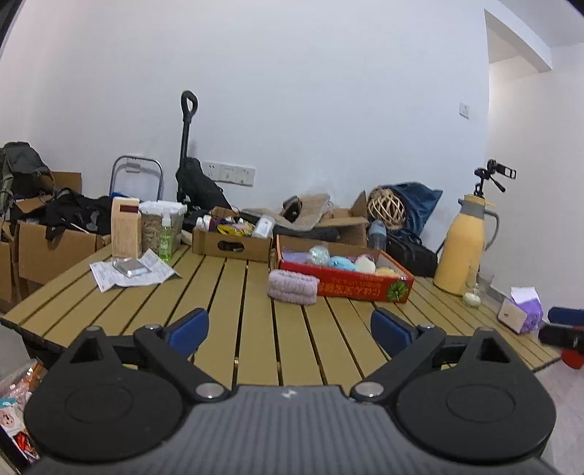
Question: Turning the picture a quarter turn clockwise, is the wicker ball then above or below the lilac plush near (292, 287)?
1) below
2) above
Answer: 1

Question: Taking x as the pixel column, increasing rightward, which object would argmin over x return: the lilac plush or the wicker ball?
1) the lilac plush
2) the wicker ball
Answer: 1

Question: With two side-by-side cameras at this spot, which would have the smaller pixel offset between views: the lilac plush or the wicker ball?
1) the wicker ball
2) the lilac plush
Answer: 1

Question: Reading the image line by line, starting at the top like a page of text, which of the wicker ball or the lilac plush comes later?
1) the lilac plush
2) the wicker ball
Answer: 1

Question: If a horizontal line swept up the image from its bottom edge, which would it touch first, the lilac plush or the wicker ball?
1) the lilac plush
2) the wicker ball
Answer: 1

